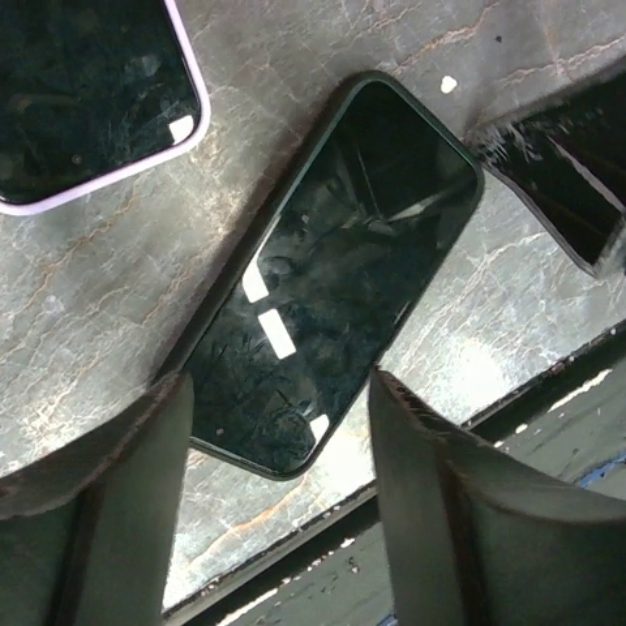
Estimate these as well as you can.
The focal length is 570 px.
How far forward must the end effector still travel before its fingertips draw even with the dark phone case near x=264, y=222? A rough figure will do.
0.07 m.

